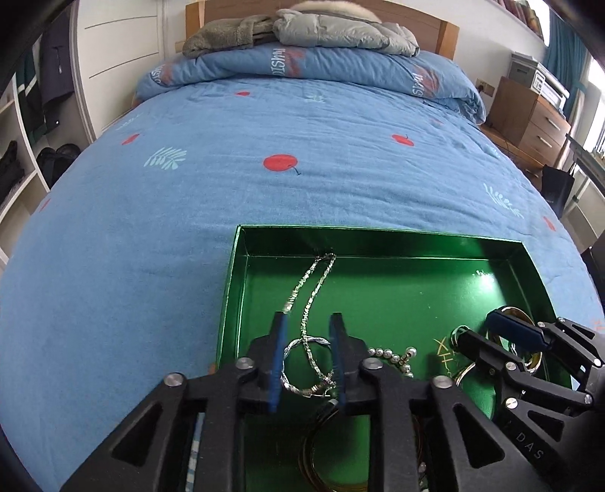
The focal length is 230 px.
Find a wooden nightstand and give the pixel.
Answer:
[529,113]

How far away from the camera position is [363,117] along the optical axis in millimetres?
425

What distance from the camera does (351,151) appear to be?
0.309 metres

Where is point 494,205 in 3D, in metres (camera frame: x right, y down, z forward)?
(0.303, -0.085, 0.282)

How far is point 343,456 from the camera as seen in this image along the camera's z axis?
99mm

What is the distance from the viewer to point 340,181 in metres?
0.256

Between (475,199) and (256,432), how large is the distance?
0.388 m

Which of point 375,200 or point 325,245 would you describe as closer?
point 325,245

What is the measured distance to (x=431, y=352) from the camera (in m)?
0.143

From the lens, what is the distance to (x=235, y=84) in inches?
23.15

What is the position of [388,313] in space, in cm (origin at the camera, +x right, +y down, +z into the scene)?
(6.0, 4.1, 16.1)

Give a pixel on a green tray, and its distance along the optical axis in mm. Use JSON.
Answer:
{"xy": [434, 242], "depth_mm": 178}

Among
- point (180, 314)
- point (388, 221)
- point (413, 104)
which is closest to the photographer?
point (180, 314)

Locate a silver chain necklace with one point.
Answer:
(307, 312)

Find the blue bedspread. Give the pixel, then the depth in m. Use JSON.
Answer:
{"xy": [226, 177], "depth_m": 0.249}

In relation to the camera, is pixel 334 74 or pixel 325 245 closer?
pixel 325 245

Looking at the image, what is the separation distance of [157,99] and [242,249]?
33.81 inches

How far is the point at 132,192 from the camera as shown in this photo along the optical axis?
0.232 meters

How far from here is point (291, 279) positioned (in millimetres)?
172

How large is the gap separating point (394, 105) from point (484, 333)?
64.7cm

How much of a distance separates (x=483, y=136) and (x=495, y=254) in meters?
0.737
